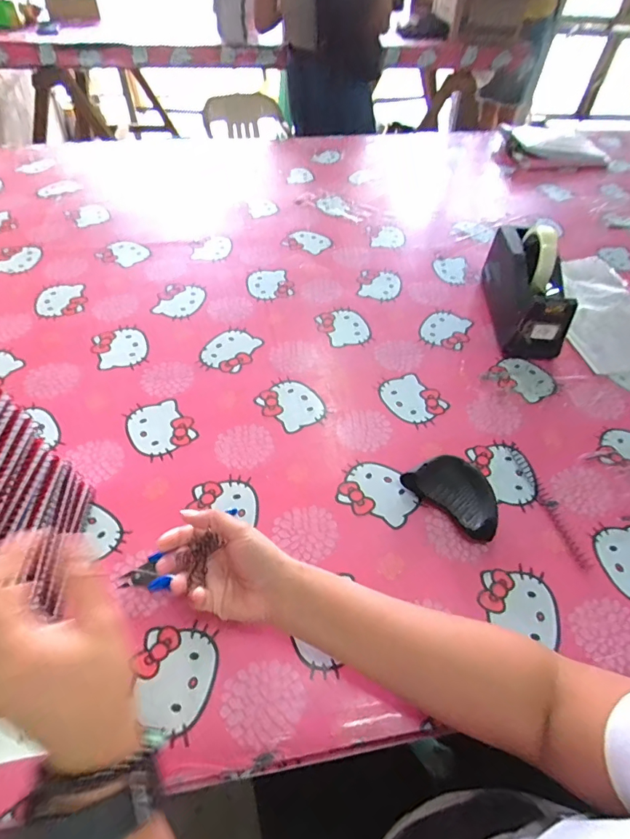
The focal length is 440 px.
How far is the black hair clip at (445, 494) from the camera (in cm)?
47.9
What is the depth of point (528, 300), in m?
0.606
